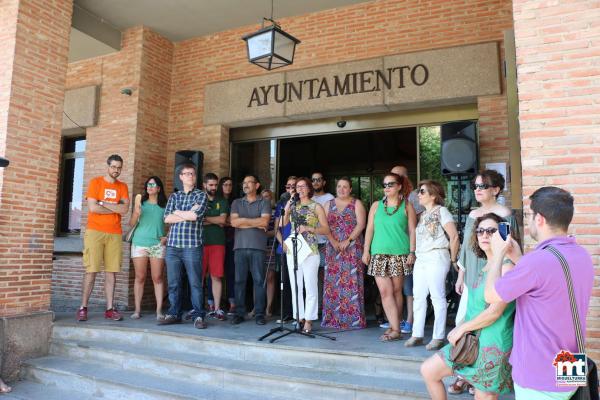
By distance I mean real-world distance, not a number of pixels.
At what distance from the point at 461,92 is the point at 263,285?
3497 mm

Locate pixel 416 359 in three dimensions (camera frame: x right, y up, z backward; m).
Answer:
(0.93, -1.27, -3.69)

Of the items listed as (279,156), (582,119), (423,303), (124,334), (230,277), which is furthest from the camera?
(279,156)

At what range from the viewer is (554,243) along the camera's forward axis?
2078 millimetres

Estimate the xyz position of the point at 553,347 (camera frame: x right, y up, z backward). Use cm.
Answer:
(110, -64, -202)

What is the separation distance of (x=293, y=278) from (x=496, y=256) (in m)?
2.83

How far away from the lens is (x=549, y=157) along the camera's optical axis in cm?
326

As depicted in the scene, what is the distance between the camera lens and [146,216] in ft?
18.6

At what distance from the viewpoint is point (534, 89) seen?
336cm

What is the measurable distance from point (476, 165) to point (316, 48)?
3.05 m

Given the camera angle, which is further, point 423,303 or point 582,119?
point 423,303

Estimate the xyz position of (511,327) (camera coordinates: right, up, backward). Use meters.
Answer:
(1.11, -0.67, -2.43)

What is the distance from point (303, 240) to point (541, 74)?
2651mm

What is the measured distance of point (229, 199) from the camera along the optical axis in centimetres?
666

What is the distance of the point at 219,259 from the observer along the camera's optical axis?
19.1 feet

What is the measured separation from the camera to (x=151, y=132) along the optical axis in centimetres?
756

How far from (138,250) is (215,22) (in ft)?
12.8

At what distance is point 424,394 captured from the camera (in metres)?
3.32

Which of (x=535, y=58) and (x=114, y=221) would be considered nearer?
(x=535, y=58)

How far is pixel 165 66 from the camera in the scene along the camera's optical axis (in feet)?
26.0

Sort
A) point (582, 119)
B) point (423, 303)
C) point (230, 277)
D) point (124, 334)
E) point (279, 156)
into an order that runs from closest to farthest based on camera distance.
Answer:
point (582, 119) → point (423, 303) → point (124, 334) → point (230, 277) → point (279, 156)

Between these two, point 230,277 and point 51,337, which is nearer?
point 51,337

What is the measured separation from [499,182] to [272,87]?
14.1ft
